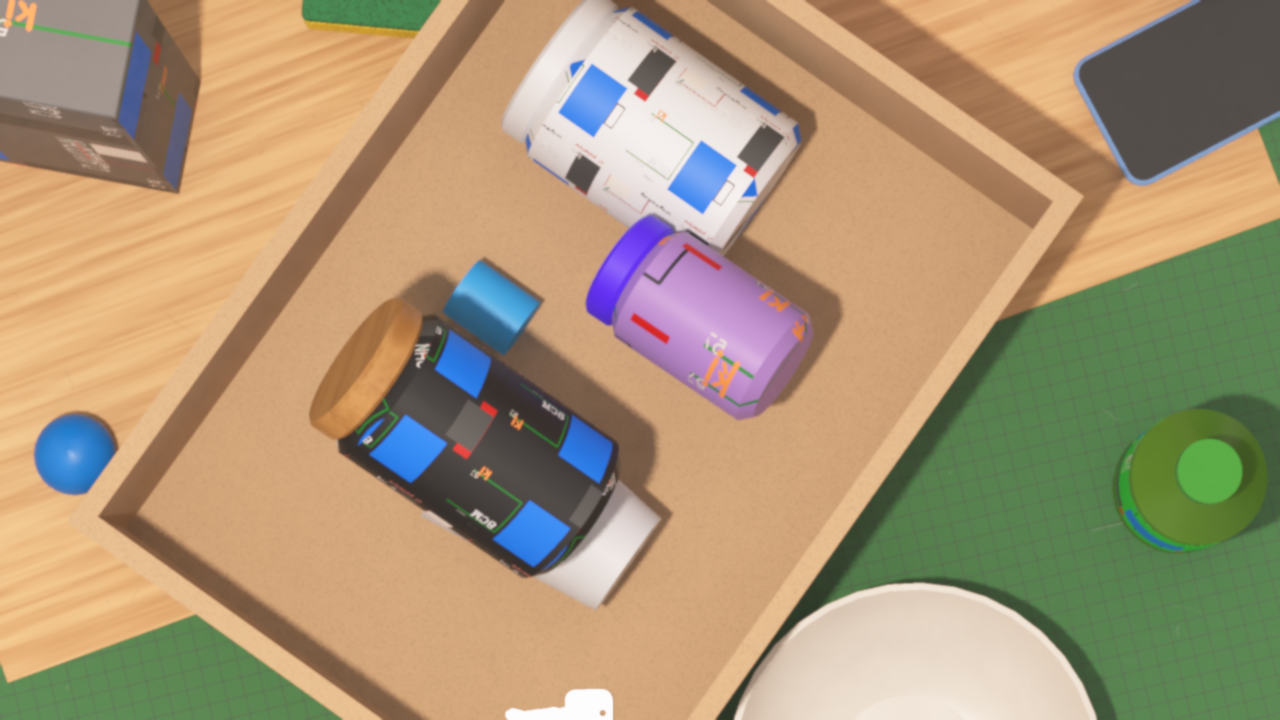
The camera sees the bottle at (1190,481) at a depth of 2.19 m.
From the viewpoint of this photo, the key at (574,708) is 2.32 m away.
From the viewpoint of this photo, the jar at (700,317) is 2.22 m away.
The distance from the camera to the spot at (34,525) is 2.33 m.
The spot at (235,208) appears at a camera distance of 2.34 m.
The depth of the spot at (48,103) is 2.07 m.
